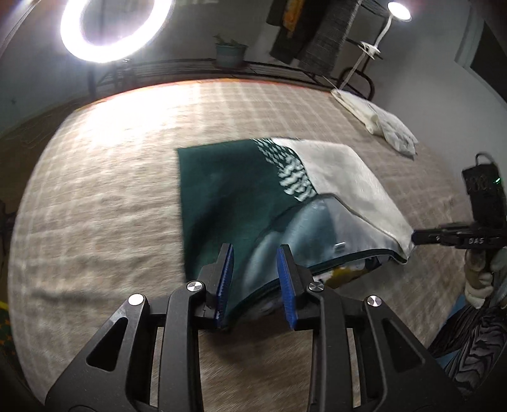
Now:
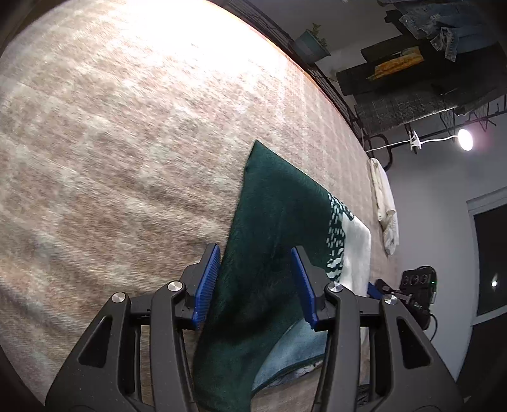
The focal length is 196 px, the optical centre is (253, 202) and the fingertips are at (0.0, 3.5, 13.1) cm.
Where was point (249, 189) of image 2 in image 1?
[185, 177]
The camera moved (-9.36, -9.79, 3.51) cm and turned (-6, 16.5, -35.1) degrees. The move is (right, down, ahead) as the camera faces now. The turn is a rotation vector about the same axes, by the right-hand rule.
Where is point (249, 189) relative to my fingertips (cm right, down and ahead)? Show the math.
In image 1: (185, 177)
Lens distortion: small
Corrected for the turn = (185, 177) rotated by (6, -16.5, 35.1) degrees = (154, 92)
Shift in y = 92 - 189 = -97 px
Pixels from centre = 92 - 202 = -110 px
Depth = (focal length * move down - pixels from centre * move ahead) / shift = (196 * (-9.79) - (-110) * 3.51) / (-97) = (-1918.84 - (-386.1)) / (-97) = -1532.74 / (-97) = 15.8 cm
Right of the camera = (x - centre x) * depth / focal length = (249 - 253) * 15.8 / 196 = -0.3 cm
Down from the camera = (y - centre y) * depth / focal length = (189 - 202) * 15.8 / 196 = -1.0 cm
Offset = (right, down, depth) - fingertips = (-0.3, -1.0, 15.8) - (0.0, 3.5, 13.1) = (-0.3, -4.5, 2.7) cm
Between the fingers? no
